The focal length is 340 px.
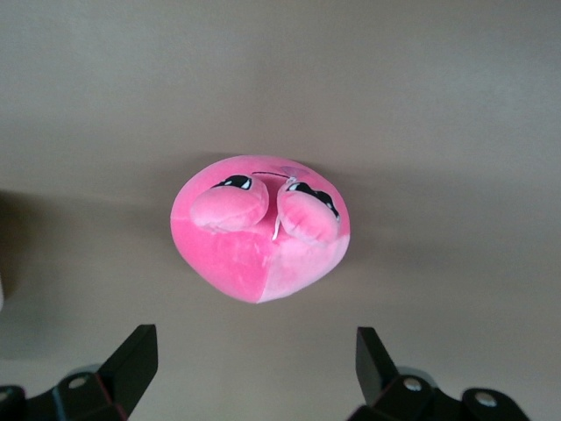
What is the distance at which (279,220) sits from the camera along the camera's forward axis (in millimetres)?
276

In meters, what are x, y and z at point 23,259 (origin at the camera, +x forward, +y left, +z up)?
(0.442, 0.341, -0.062)

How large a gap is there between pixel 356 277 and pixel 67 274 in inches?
15.28

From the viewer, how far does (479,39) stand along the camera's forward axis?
36.8 cm

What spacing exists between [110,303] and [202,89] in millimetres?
314

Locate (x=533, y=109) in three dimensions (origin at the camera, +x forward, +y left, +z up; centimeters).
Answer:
(39.2, -29.3, 12.0)

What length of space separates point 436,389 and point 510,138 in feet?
1.313

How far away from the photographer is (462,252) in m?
0.448

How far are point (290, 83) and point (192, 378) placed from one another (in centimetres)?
43.9

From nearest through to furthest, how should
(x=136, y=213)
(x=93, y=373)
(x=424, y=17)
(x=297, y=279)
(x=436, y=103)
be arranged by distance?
(x=93, y=373)
(x=297, y=279)
(x=424, y=17)
(x=436, y=103)
(x=136, y=213)

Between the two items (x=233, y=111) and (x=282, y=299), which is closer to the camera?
(x=233, y=111)

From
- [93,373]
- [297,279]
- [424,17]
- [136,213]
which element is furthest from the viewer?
[136,213]

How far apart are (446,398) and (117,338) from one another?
490 mm

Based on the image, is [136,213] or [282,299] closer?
[136,213]

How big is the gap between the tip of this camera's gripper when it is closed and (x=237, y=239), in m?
0.133

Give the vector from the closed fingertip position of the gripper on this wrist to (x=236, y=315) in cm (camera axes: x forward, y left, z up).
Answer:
(30.9, 5.4, -8.5)

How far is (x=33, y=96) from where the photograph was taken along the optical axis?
0.379m

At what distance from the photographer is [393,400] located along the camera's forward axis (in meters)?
0.098

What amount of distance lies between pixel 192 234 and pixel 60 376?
0.386 meters

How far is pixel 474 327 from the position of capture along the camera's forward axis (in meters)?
0.486

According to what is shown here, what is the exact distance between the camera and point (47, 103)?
0.382 metres

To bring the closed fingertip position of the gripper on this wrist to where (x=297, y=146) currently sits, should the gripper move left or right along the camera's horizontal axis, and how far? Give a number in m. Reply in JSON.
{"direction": "right", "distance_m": 0.028}

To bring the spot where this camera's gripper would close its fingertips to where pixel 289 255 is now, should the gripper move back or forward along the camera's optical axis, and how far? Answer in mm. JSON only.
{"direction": "forward", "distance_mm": 131}

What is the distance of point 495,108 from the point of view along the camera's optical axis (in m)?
0.391

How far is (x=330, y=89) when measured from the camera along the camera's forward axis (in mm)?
382

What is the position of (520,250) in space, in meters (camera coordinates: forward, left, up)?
(0.449, -0.317, -0.052)

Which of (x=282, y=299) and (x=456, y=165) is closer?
(x=456, y=165)
